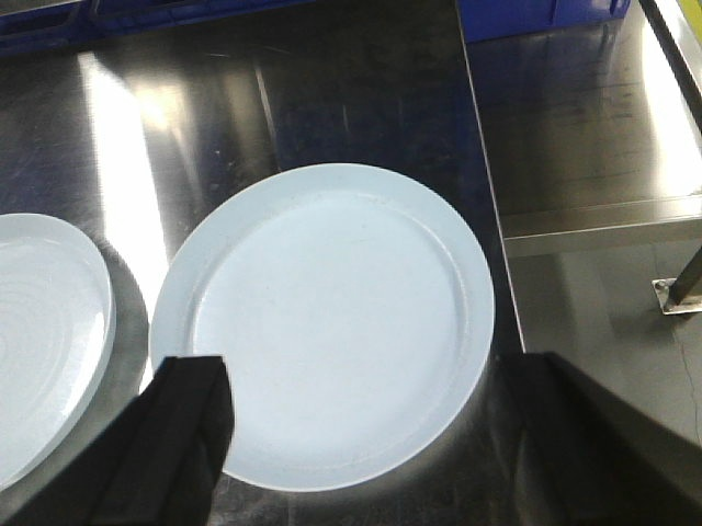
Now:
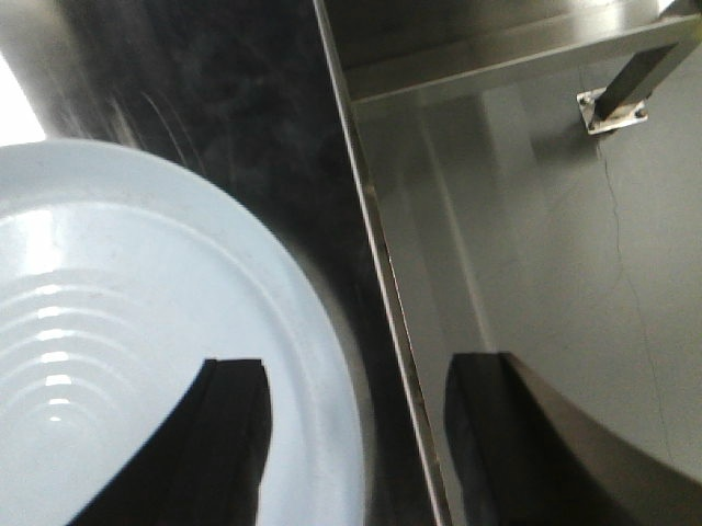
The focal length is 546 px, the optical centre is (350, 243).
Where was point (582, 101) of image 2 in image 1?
[658, 285]
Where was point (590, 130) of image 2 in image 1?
[665, 312]
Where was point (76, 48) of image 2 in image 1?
[352, 136]
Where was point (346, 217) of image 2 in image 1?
[489, 219]
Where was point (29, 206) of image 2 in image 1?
[326, 197]
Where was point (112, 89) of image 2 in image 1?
[369, 155]
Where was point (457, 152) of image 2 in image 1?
[539, 318]
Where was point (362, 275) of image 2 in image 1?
[496, 245]
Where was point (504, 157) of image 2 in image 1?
[583, 328]
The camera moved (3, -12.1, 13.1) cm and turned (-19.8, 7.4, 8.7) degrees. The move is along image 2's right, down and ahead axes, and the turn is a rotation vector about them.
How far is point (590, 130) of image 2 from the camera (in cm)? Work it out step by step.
In image 1: (665, 312)
Lens distortion: small
Corrected for the turn = (665, 312) rotated by (19.8, -7.4, -8.7) degrees = (577, 81)
Shift in y = 81 − 130 = -49 px
Pixels from centre = 81 − 243 = -162 px
Depth = (focal length × move down − pixels from centre × move ahead) ÷ shift = (546 × (-12.1) − (-162) × 13.1) ÷ (-49) = (-6606.6 − (-2122.2)) ÷ (-49) = -4484.4 ÷ (-49) = 91.5 cm
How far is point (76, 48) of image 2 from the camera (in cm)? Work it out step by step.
In image 1: (352, 136)
Lens distortion: small
Corrected for the turn = (352, 136) rotated by (19.8, -7.4, -8.7) degrees = (241, -79)
Shift in x = 241 − 76 = 165 px
Pixels from centre = 241 − 350 = -109 px
Depth = (focal length × move right − pixels from centre × move ahead) ÷ shift = (546 × 3 − (-109) × 13.1) ÷ 165 = (1638 − (-1427.9)) ÷ 165 = 3065.9 ÷ 165 = 18.6 cm
